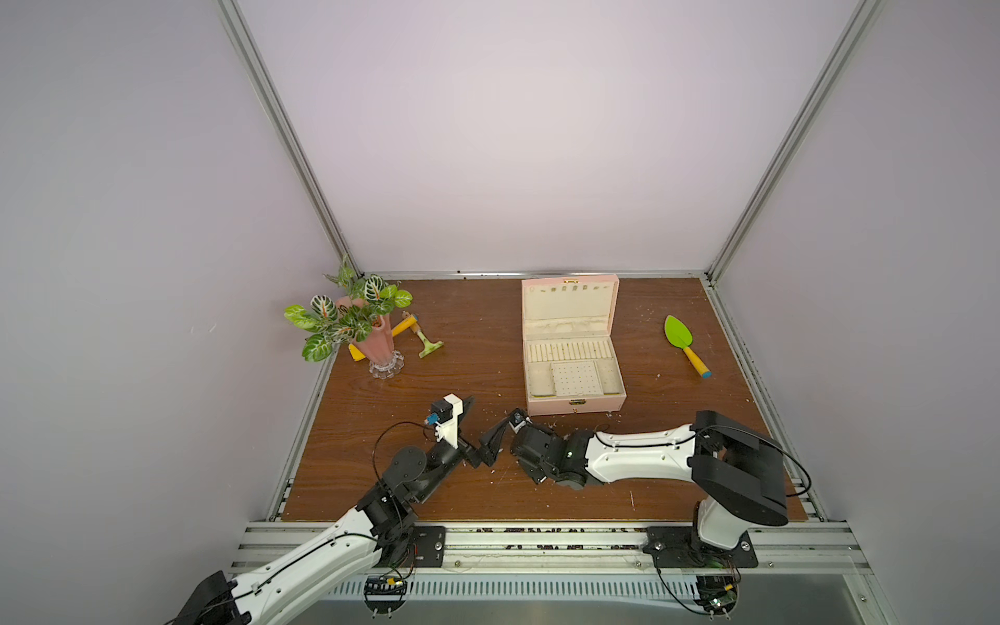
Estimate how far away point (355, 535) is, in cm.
57.3
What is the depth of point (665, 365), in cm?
102.6
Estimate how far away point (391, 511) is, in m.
0.618
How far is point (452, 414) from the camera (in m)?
0.659
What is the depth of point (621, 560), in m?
0.739
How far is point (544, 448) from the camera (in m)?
0.658
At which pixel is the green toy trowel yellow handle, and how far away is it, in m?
(677, 333), 1.091 m
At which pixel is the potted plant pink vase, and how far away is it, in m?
(360, 316), 0.874 m
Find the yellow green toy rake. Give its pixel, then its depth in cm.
(429, 347), 105.3 cm
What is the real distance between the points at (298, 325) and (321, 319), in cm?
4.3
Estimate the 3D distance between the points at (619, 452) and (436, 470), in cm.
31.8
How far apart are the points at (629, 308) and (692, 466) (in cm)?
74.3
